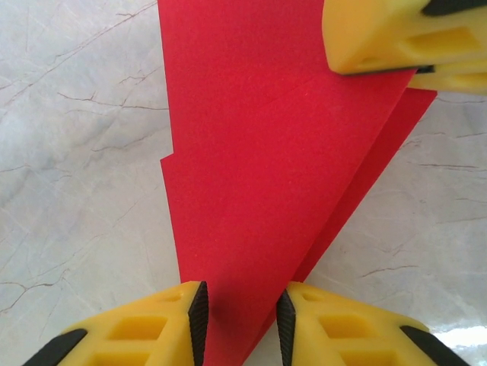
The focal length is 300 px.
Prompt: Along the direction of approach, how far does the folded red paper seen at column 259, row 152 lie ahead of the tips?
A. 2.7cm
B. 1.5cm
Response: A.

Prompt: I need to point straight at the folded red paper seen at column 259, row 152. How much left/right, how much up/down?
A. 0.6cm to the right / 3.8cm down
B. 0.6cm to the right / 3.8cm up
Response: B.

